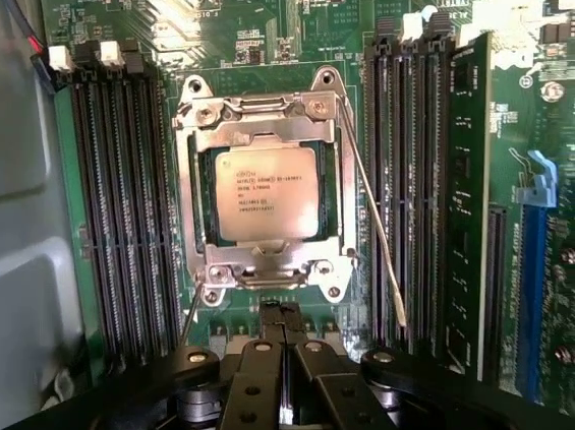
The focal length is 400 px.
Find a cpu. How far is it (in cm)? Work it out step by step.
Position in the image: (268, 193)
Endpoints: (215, 195), (317, 190)
Span in pixels = √((317 - 215)² + (195 - 190)²) = 102 px
Actual span ≈ 4.3 cm
Depth = focal length · actual span / span in pixels = 400 · 4.3 / 102 = 16.9 cm
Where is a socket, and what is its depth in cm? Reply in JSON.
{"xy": [191, 208], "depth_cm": 17.6}
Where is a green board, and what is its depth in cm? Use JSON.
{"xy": [259, 17], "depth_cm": 16.6}
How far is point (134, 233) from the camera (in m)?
0.179
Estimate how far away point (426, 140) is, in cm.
16.8
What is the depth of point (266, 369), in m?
0.098
